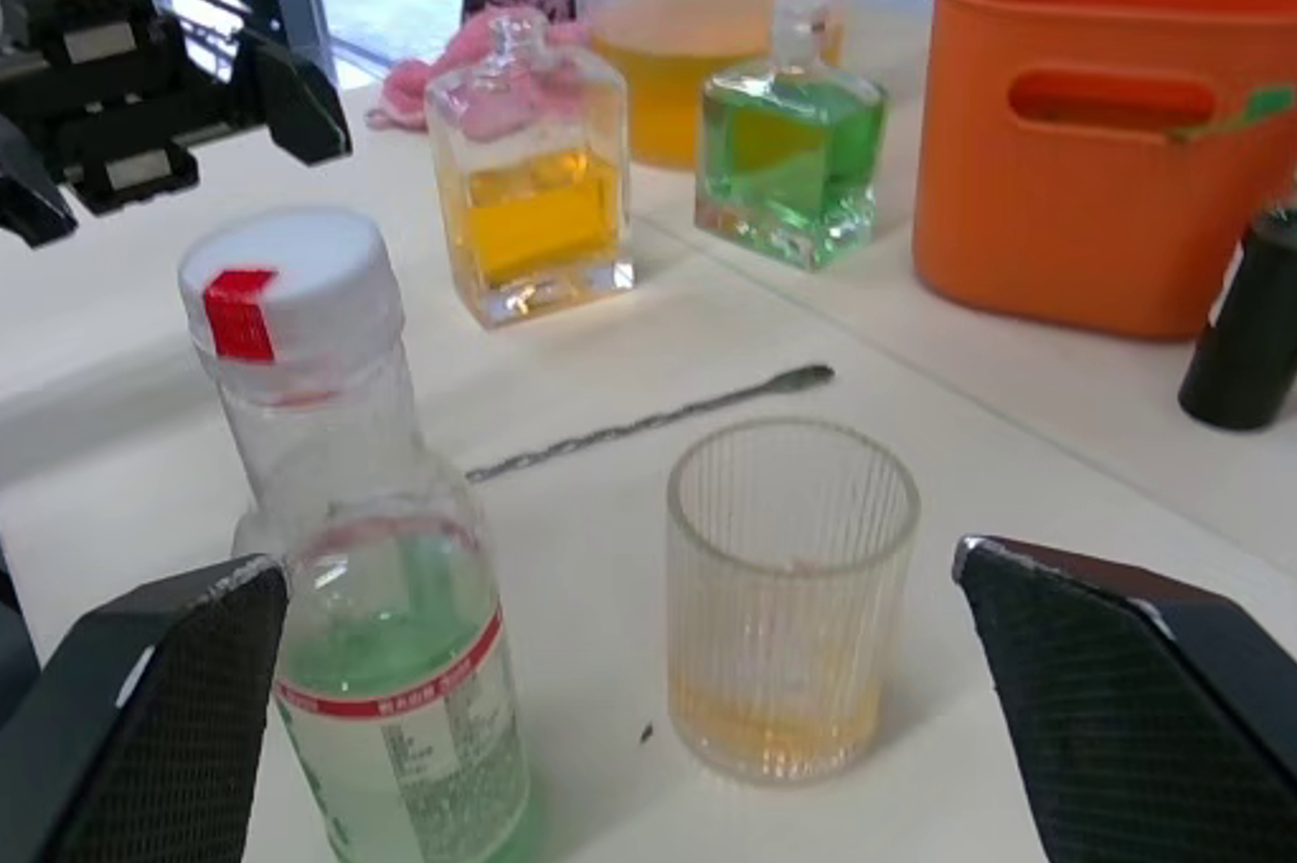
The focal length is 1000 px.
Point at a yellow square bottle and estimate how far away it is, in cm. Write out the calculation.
Location: (531, 189)
Edge pixels: (512, 8), (557, 309)
Apparent size = √((557 - 512)² + (309 - 8)²) = 304 px
Real size ≈ 14.7 cm
Distance = focal length · real size / apparent size = 1000 · 14.7 / 304 = 48.4 cm
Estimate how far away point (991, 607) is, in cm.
9.8
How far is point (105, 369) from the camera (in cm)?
51.8
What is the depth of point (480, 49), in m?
0.75
